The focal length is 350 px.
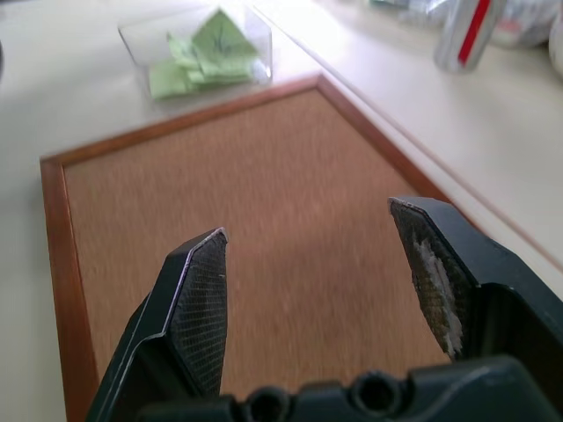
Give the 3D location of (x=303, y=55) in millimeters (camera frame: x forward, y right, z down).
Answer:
(433, 32, -194)

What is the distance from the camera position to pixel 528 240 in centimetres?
25.8

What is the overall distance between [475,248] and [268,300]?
181mm

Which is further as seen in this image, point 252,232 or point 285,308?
point 252,232

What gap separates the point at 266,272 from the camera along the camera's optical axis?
0.805 ft

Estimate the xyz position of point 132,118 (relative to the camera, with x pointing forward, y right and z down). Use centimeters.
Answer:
(36.1, -15.2, -9.7)

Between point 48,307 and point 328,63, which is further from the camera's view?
point 328,63

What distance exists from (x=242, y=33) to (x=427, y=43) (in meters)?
0.241

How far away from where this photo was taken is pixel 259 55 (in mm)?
401

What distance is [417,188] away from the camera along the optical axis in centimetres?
29.0

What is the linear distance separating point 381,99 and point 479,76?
0.131 meters

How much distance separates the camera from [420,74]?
15.80 inches

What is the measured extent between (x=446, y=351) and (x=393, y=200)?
43 mm

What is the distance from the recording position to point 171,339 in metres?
0.061

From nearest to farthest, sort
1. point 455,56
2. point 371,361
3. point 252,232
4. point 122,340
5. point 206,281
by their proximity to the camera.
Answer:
1. point 122,340
2. point 206,281
3. point 371,361
4. point 252,232
5. point 455,56

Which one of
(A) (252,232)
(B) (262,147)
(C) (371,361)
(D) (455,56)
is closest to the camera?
(C) (371,361)

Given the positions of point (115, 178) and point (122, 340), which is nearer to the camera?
point (122, 340)

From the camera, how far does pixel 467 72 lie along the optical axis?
392 millimetres

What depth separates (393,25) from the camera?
18.83 inches

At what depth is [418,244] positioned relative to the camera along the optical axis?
0.263ft

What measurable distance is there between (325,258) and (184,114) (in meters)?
0.209

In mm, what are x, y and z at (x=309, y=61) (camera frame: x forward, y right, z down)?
(423, 39, -183)

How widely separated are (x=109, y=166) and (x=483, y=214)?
319 mm
